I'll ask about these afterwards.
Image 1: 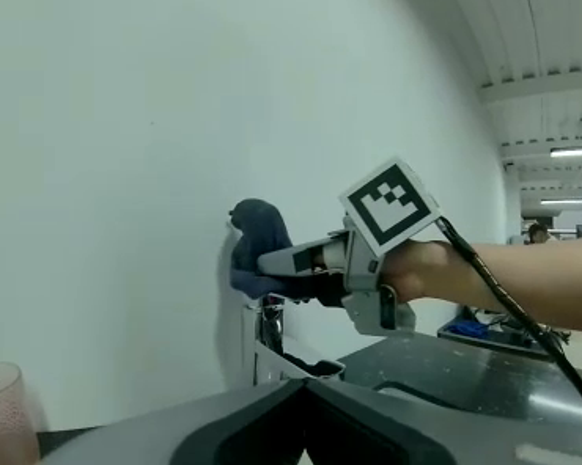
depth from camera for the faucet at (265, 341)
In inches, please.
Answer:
10.2
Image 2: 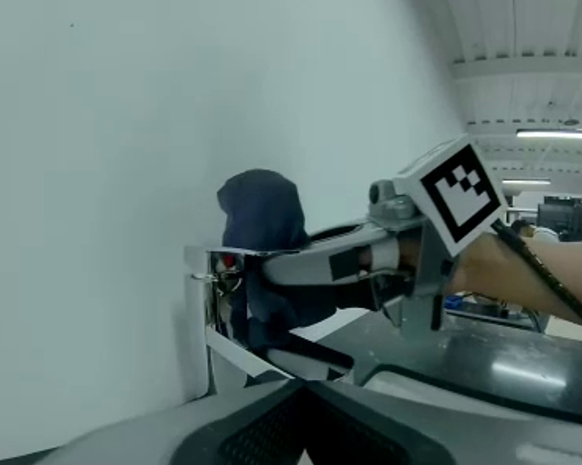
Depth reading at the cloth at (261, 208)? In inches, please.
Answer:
7.0
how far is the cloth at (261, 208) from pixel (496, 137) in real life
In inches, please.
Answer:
189.6
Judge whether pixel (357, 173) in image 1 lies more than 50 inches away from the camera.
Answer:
nope
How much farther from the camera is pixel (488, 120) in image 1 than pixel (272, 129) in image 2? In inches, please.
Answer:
71.8
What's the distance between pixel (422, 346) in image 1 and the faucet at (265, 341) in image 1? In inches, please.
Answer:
16.6
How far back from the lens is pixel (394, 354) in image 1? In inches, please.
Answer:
17.0
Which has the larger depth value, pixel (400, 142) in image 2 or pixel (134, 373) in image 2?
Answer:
pixel (400, 142) in image 2
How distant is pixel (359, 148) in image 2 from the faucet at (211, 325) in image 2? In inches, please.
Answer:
18.7
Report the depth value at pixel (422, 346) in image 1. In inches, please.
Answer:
18.5
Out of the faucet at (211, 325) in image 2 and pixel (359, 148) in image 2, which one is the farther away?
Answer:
pixel (359, 148) in image 2
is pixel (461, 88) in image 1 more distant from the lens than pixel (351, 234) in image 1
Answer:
yep
